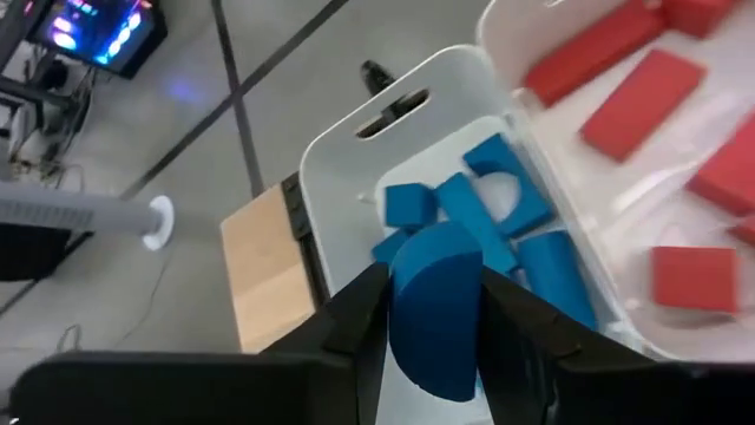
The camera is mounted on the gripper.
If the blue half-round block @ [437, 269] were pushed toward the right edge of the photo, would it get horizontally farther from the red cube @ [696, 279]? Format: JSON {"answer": "no"}
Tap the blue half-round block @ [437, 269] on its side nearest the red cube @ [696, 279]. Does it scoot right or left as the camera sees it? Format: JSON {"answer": "left"}
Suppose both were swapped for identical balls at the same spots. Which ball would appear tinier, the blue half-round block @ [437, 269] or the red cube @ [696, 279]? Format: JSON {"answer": "the red cube"}
